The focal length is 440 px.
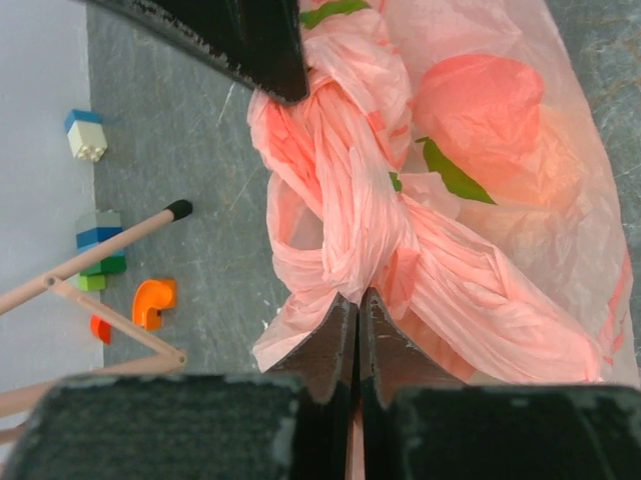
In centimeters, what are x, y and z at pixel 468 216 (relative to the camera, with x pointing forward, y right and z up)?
(19.1, 6.7, 1.1)

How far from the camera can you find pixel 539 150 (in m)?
0.190

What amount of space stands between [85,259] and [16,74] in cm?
34.4

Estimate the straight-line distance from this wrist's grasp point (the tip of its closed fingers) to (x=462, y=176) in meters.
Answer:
0.086

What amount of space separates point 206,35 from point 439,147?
4.42 inches

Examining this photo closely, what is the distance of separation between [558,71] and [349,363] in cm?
19.3

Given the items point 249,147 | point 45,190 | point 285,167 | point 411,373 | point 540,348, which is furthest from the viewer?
point 45,190

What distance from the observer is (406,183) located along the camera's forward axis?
16.6 centimetres

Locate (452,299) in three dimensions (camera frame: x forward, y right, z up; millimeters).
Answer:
(145, 45, -20)

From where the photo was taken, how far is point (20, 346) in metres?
0.585

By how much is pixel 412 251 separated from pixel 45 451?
0.403 feet

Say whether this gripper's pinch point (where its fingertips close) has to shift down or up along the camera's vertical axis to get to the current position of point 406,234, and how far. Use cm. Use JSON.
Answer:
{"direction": "up", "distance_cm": 2.1}

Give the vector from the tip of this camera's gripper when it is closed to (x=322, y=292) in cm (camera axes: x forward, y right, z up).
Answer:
(0.8, -1.3, 0.0)

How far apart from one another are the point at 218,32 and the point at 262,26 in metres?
0.018

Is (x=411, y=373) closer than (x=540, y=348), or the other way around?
(x=411, y=373)

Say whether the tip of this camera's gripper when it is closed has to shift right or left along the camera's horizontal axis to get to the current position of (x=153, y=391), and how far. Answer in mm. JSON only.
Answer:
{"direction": "left", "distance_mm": 26}

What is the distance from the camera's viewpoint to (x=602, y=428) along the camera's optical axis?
1.14 inches

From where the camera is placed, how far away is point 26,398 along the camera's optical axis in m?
0.366

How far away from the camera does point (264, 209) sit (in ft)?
1.354

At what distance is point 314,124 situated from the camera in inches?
6.61

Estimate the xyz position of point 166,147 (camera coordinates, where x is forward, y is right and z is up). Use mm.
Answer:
(521, -176, 107)

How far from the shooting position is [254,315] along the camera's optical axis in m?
0.428

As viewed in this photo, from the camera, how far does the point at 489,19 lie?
8.01 inches

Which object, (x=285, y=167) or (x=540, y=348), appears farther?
(x=285, y=167)

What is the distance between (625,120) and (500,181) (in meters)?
0.094

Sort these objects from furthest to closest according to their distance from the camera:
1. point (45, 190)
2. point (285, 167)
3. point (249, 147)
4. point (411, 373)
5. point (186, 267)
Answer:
1. point (45, 190)
2. point (186, 267)
3. point (249, 147)
4. point (285, 167)
5. point (411, 373)

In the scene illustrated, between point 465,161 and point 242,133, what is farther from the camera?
point 242,133
